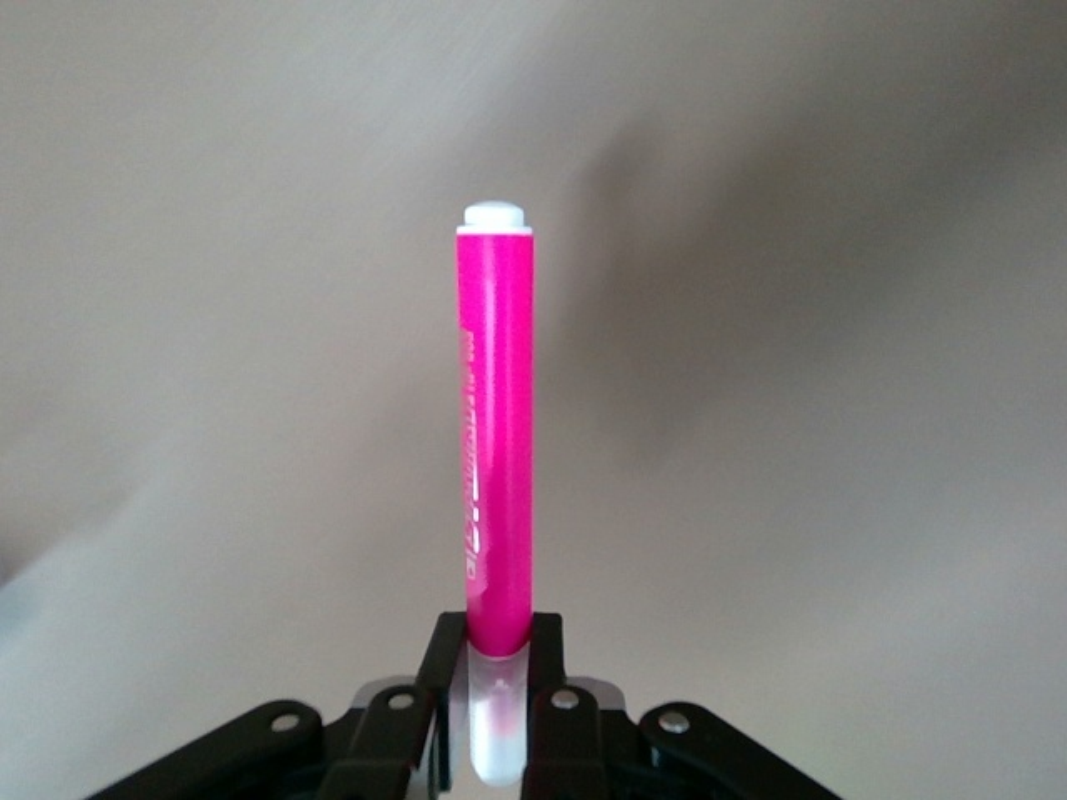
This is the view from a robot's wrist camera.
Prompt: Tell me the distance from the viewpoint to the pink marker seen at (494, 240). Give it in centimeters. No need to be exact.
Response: ~12cm

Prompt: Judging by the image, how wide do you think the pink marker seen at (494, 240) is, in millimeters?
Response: ~14mm

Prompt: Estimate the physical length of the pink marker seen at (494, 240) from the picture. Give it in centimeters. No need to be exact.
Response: ~10cm

